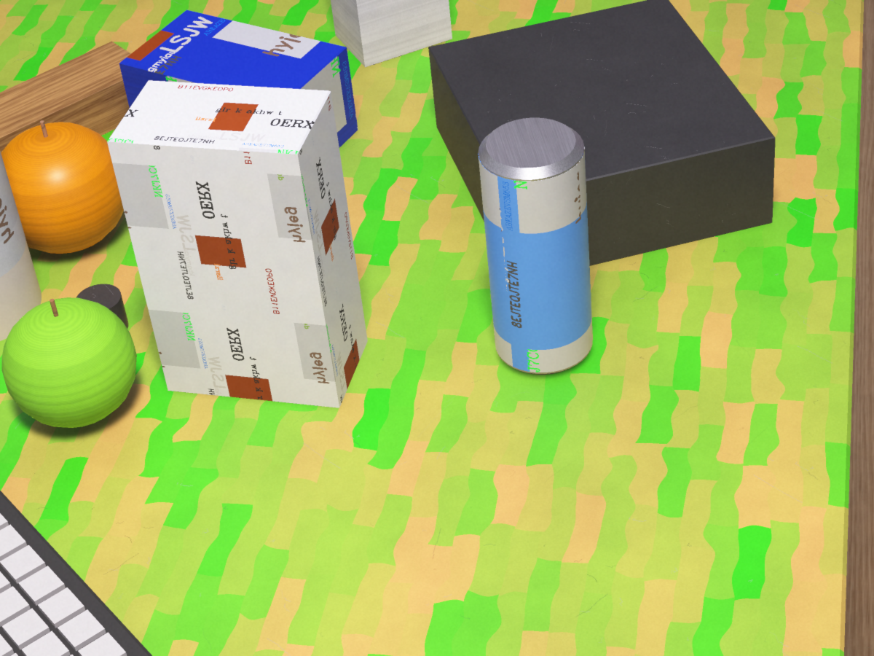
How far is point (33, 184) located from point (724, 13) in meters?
0.494

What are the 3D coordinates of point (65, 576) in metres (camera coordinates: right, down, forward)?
(-0.178, 0.119, 0.860)

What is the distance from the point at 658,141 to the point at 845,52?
0.235 meters

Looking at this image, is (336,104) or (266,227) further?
(336,104)

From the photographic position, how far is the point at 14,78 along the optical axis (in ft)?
4.120

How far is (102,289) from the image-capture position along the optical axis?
1.020m

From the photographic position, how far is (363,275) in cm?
104.5

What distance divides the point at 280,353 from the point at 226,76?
0.244 meters

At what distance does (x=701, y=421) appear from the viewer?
924 mm

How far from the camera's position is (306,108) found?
88.3cm

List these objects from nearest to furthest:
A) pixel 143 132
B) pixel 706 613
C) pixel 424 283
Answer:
pixel 706 613
pixel 143 132
pixel 424 283

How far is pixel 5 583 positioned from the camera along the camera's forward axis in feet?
2.808

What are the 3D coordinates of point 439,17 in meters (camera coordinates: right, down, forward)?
(0.002, -0.212, 1.228)

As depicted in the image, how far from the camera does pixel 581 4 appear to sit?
1265 mm

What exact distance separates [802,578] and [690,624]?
6.0 cm

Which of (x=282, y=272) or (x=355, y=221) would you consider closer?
(x=282, y=272)

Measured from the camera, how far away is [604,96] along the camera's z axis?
105.8cm

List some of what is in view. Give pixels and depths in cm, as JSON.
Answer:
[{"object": "box", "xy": [628, 117], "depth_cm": 103.8}]
